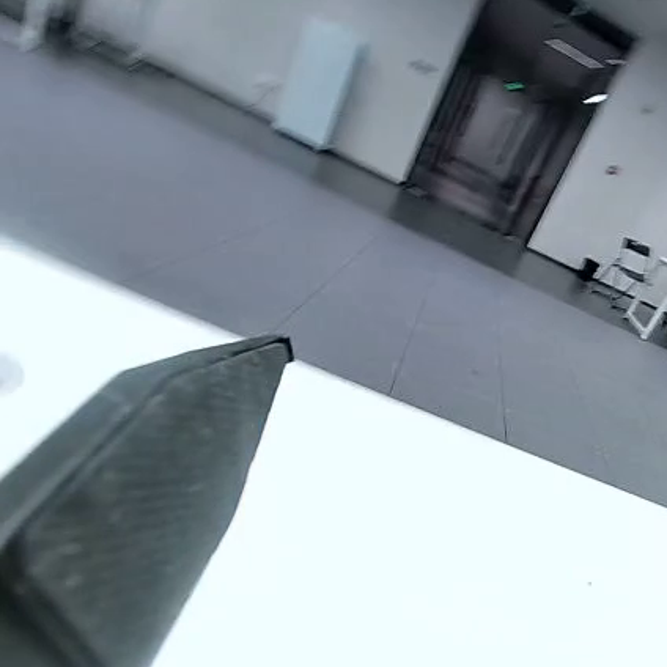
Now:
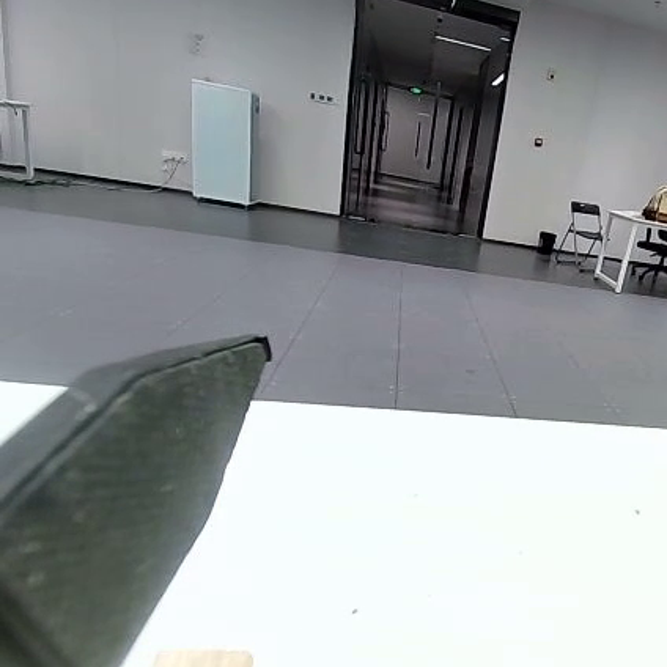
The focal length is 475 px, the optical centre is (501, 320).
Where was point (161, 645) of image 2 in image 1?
hidden
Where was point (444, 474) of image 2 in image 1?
[405, 485]
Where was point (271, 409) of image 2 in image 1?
hidden
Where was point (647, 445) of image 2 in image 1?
[620, 519]
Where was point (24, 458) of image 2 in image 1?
on the gripper
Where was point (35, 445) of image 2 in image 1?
on the gripper
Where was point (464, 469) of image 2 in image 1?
[427, 486]
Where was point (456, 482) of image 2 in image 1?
[414, 498]
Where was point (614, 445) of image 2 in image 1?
[586, 508]
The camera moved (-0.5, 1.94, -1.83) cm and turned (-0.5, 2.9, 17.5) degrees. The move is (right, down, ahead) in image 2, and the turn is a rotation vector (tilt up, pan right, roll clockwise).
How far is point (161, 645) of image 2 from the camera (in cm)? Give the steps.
In image 1: hidden, so can't triangulate
Estimated depth: about 23.6 cm
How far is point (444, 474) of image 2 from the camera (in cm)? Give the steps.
In image 1: (405, 485)
Lens distortion: small
With the camera's turn undone = (405, 485) rotated by (0.5, -2.9, -17.5) degrees = (434, 507)
Shift in y = 507 - 474 = 33 px
Pixels from centre = 507 - 320 = 187 px
Depth = (focal length * move down - pixels from centre * move ahead) / shift = (475 * 1.94 - 187 * (-1.83)) / 33 = (921.5 - (-342.21)) / 33 = 1263.71 / 33 = 38.3 cm
